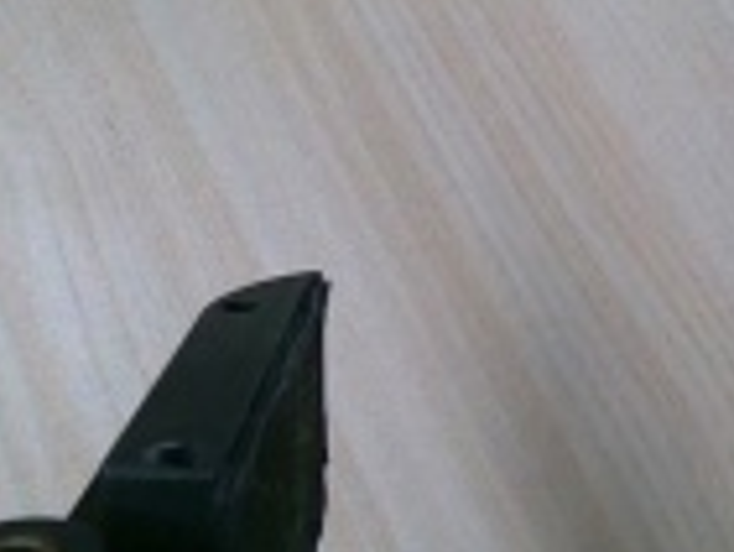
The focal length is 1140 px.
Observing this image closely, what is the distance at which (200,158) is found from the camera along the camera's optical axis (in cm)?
18.1

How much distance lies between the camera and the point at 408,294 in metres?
0.168

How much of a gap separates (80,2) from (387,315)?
0.251 feet

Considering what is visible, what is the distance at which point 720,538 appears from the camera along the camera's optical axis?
0.490ft

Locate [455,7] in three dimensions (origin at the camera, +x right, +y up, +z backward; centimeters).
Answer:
(1.4, 4.2, -17.8)

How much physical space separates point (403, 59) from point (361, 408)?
5.5 cm

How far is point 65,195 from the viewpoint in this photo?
0.605 ft

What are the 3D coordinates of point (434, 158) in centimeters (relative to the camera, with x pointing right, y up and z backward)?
(1.1, 1.8, -17.2)

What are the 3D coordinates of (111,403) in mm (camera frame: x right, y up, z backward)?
(-38, -19, -173)

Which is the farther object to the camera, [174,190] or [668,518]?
[174,190]

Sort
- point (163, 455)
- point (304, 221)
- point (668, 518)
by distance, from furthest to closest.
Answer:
point (304, 221)
point (668, 518)
point (163, 455)

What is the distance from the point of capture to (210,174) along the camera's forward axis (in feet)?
0.590

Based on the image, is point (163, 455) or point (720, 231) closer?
point (163, 455)

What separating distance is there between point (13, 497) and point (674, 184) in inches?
4.26

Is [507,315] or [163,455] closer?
[163,455]

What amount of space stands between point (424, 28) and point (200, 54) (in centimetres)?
3.7

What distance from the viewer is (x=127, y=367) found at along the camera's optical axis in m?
0.174

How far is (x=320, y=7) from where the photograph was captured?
18.3 centimetres

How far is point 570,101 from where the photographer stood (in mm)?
170

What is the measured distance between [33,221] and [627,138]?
0.308 ft

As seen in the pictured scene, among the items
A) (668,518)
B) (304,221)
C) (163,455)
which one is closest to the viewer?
(163,455)

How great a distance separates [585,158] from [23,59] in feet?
0.310

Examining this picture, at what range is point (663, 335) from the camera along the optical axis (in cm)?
15.8
